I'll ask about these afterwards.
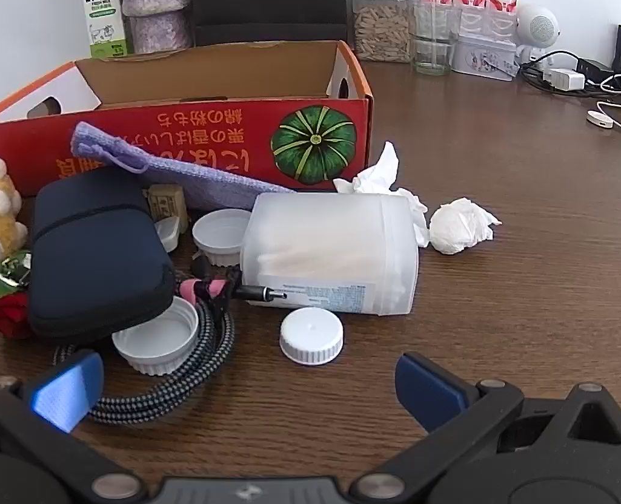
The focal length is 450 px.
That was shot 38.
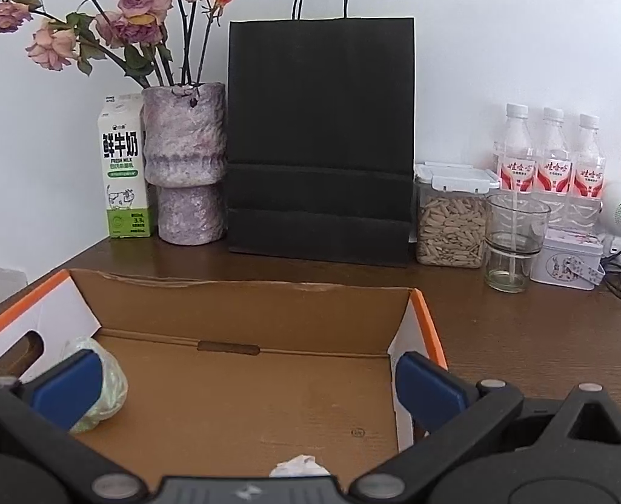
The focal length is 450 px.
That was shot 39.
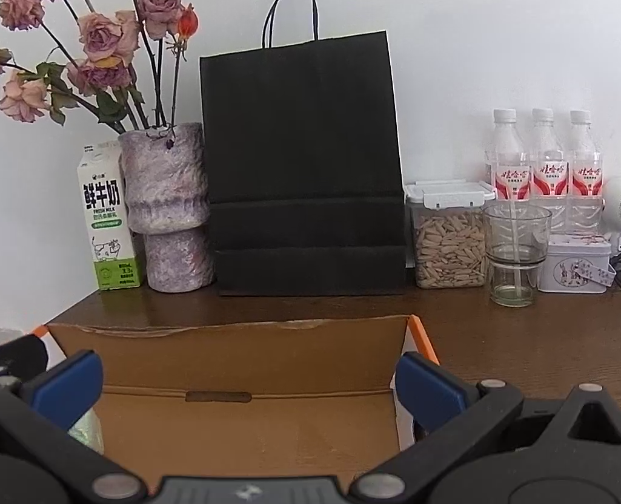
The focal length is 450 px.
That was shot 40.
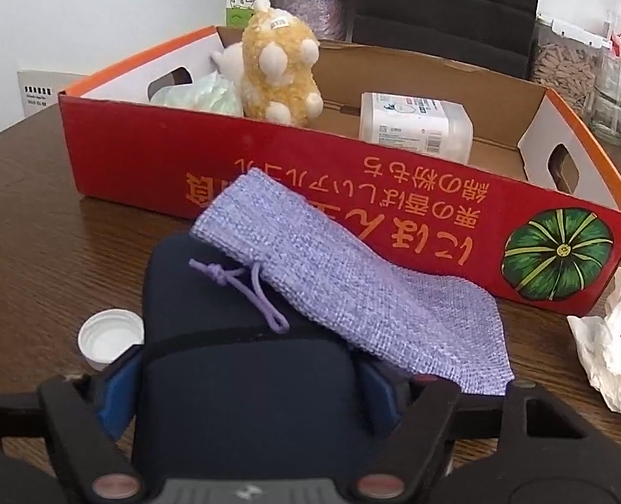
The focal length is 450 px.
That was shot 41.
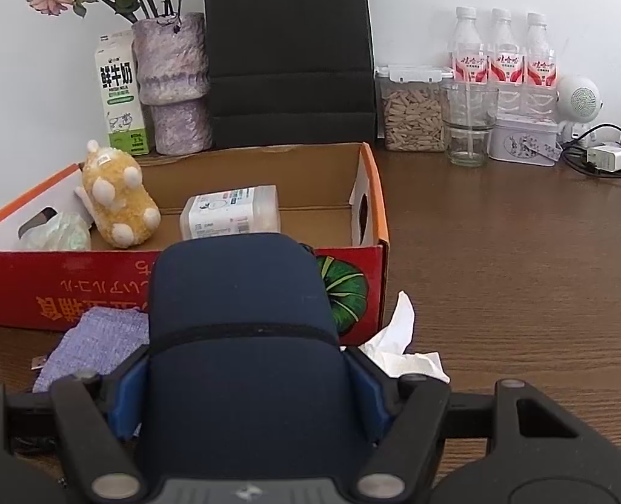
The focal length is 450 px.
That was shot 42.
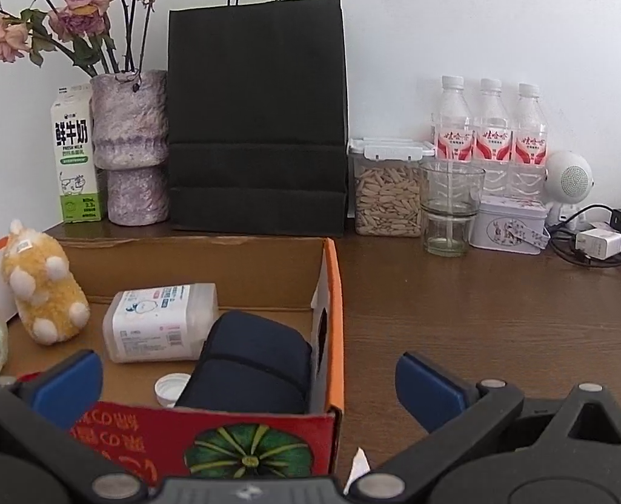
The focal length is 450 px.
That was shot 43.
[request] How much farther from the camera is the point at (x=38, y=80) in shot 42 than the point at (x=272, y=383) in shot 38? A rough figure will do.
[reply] 25 inches.
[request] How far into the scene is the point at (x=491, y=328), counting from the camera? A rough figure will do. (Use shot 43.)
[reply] About 15 inches.
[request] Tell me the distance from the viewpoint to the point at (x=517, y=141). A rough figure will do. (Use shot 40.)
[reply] About 22 inches.
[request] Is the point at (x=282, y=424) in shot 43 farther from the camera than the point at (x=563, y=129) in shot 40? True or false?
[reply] False.
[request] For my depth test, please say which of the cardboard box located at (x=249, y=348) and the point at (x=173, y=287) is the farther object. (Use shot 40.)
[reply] The point at (x=173, y=287).
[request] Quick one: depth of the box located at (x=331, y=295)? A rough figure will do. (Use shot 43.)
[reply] About 11 inches.
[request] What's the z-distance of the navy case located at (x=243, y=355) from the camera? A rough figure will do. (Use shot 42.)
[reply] About 4 inches.
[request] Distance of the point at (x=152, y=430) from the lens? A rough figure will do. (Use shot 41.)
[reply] About 4 inches.
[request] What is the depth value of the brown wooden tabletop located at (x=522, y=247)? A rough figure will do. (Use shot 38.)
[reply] About 11 inches.
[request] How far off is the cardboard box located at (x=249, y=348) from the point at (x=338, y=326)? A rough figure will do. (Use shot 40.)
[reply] About 3 inches.
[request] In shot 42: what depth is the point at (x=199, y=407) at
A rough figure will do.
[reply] About 4 inches.
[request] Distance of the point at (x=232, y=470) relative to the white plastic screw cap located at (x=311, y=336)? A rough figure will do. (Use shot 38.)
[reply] About 3 inches.
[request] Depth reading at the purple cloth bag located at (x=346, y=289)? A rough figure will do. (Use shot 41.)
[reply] About 6 inches.
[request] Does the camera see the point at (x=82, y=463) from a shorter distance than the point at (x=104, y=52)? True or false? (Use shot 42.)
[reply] True.
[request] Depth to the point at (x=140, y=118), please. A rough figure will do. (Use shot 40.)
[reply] About 24 inches.
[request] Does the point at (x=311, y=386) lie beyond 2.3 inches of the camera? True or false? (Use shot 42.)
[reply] True.
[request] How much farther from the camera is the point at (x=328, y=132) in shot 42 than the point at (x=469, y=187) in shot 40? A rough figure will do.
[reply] 4 inches.
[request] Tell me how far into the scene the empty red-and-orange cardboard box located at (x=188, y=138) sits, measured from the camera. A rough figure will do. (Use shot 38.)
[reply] About 12 inches.
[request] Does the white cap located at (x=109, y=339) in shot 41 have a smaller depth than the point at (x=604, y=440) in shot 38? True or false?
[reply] False.
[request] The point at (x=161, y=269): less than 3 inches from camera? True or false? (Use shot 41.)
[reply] False.
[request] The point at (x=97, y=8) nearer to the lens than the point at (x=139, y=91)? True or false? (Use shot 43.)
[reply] True.
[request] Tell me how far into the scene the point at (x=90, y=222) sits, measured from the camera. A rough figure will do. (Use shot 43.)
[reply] About 27 inches.
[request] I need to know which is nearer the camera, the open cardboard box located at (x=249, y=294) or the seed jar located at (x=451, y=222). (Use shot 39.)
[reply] The open cardboard box.
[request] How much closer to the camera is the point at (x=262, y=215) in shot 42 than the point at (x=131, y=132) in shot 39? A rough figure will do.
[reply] 11 inches.
